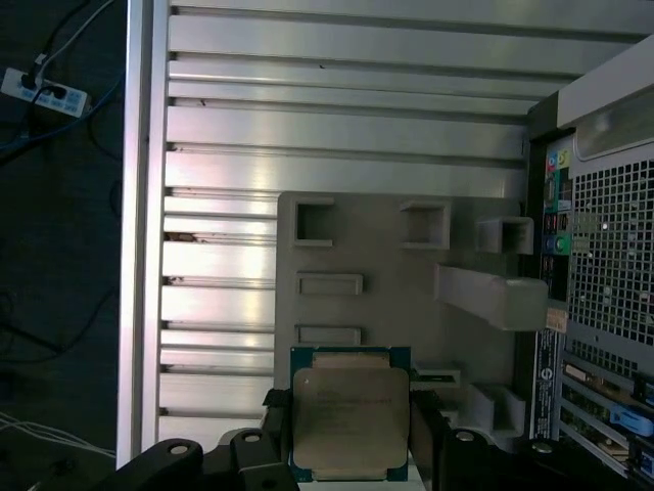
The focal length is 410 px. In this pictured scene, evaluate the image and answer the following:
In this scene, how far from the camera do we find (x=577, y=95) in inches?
11.08

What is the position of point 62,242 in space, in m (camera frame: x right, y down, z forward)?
(-0.741, -0.021, 1.123)

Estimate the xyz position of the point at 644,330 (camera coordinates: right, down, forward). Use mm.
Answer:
(192, 49, 242)

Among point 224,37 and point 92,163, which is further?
point 92,163

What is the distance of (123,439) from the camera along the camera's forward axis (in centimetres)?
35.6

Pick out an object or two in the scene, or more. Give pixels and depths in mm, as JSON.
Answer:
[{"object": "tray", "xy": [388, 297], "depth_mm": 355}, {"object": "chip", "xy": [349, 414], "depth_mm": 142}, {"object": "post", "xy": [491, 297], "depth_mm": 231}]

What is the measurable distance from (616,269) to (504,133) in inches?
6.16

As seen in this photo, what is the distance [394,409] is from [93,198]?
1205mm

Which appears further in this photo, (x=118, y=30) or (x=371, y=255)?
(x=118, y=30)

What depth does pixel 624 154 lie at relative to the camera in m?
0.256

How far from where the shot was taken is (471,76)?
0.357 m

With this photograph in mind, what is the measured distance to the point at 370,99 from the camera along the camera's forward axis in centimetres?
35.5

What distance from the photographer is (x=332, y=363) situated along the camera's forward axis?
0.475ft

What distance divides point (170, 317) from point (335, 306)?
0.482ft

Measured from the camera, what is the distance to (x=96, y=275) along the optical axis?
44.58 inches

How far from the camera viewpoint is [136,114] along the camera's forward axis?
34.6cm

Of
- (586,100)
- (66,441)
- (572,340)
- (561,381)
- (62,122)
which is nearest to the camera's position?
(586,100)

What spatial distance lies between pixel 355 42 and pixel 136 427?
15.44 inches
